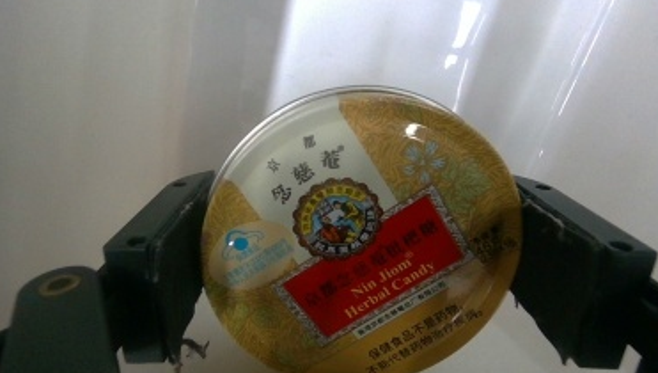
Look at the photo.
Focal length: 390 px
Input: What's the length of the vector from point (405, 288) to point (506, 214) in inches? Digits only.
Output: 1.0
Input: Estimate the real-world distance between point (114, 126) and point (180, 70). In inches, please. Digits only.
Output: 1.5
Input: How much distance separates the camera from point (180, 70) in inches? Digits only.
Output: 5.7
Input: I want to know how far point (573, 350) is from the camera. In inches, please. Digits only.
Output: 2.9
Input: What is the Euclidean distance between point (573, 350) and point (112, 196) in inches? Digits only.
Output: 6.6
